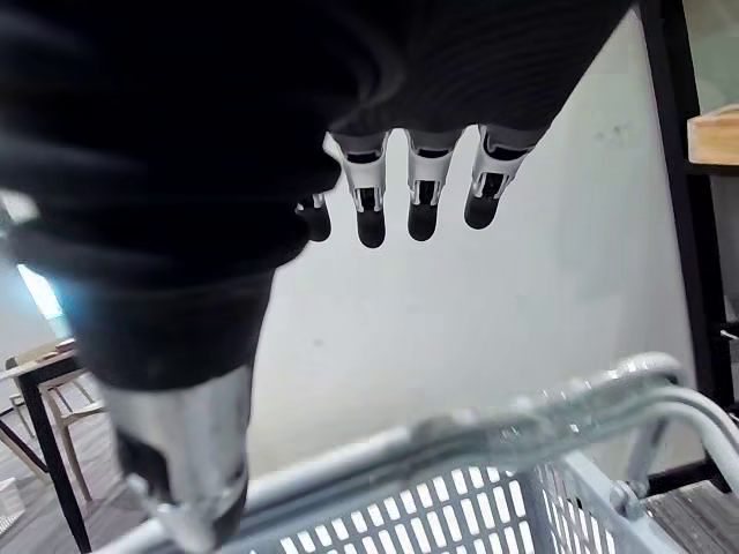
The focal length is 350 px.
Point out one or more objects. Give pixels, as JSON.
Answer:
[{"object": "handle", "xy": [553, 411]}]

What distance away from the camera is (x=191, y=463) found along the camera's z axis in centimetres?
7.5

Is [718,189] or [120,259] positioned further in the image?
[718,189]

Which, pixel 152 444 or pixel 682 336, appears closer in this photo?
pixel 152 444

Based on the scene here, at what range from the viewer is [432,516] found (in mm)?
288

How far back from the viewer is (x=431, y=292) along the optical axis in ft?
1.747

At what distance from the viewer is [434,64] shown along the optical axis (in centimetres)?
6.3

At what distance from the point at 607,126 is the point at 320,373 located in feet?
1.809

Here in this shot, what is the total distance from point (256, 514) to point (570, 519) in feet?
0.733

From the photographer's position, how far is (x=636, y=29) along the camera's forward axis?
1.499ft

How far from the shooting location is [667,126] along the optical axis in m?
0.483

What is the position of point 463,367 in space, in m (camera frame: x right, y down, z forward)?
(0.165, 0.126, 0.558)

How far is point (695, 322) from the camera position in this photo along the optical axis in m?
0.540

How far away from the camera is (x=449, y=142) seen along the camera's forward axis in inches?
5.07

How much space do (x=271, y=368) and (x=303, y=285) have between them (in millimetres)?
147

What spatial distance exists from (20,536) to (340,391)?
1.848 metres

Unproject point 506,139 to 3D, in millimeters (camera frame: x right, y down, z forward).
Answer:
(45, -47, 109)

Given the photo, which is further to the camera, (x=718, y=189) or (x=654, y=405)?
(x=718, y=189)
